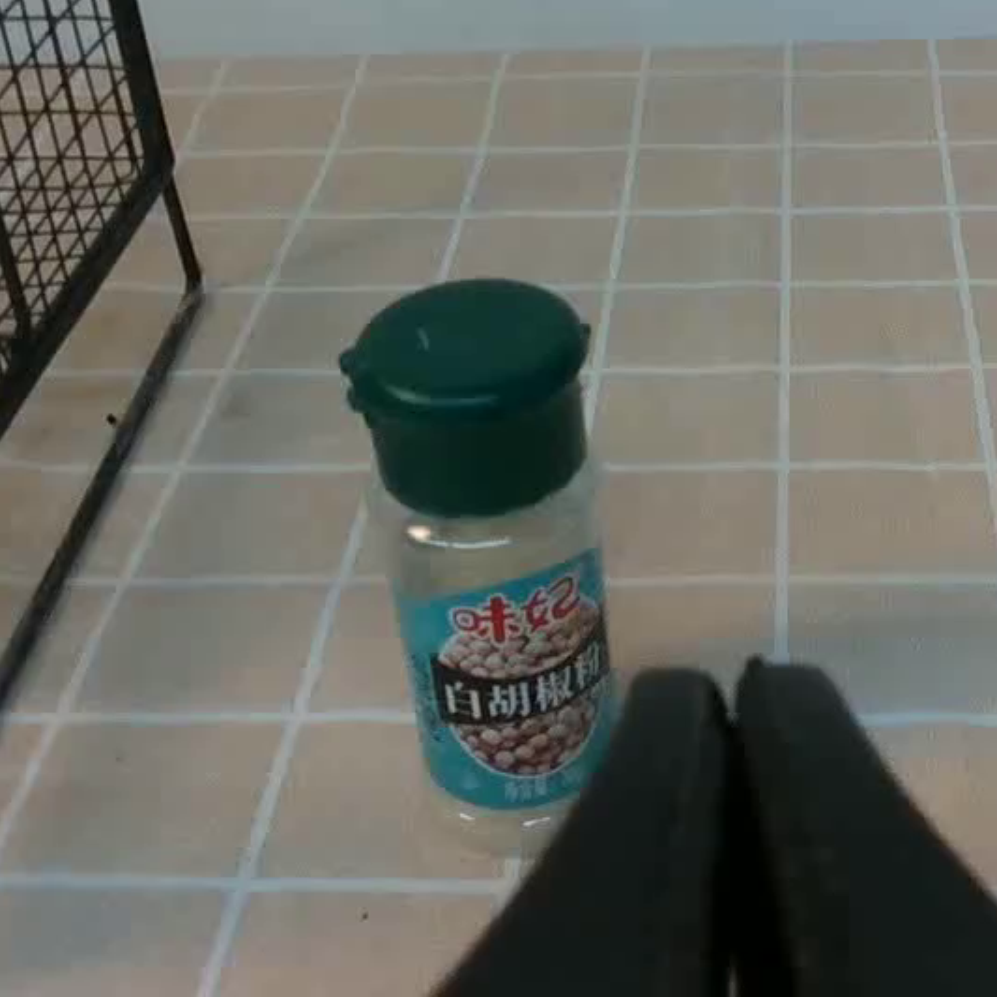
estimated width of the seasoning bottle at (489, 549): 36 mm.
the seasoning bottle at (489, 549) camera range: 284 mm.
